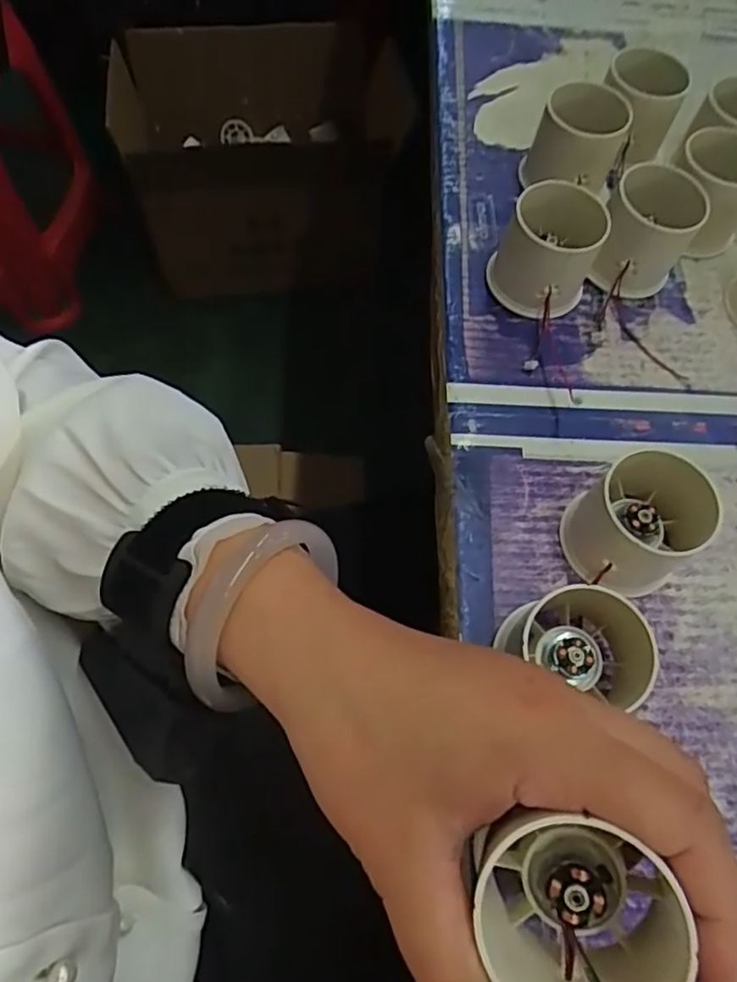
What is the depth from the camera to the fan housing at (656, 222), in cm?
37.1
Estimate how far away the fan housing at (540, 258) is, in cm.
36.4
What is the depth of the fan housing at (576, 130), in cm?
39.9
